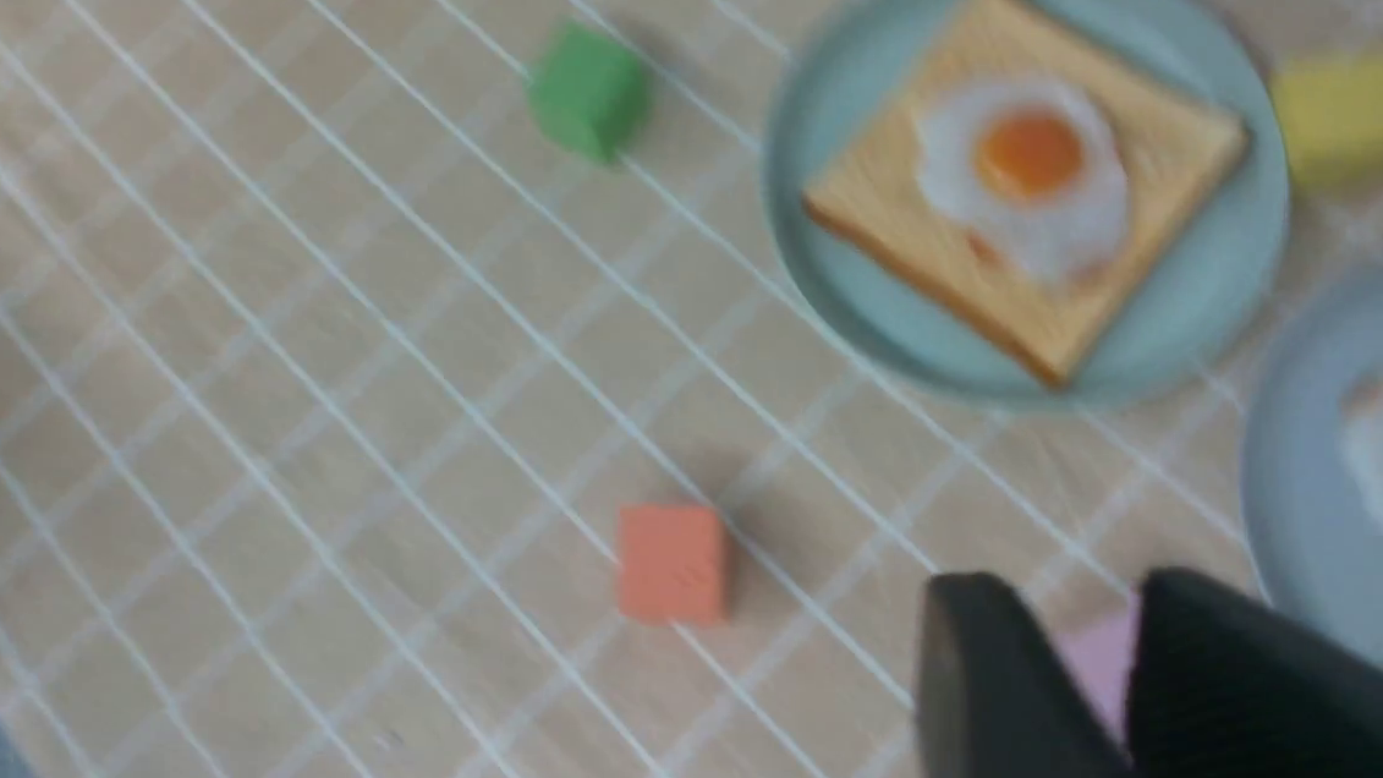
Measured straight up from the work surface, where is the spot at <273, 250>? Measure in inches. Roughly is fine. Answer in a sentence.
Measured up from the work surface, the spot at <273, 250> is at 0 inches.

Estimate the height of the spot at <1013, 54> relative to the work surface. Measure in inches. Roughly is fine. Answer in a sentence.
The spot at <1013, 54> is 1 inch above the work surface.

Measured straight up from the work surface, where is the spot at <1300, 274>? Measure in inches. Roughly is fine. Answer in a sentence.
The spot at <1300, 274> is 0 inches above the work surface.

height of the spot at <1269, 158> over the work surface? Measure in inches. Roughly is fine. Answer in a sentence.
Measured up from the work surface, the spot at <1269, 158> is at 1 inch.

